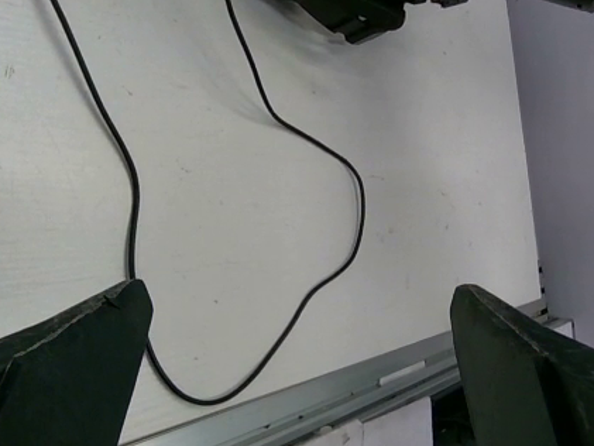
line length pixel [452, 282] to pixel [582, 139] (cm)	35
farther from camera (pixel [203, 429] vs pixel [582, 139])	pixel [582, 139]
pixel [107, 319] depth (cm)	12
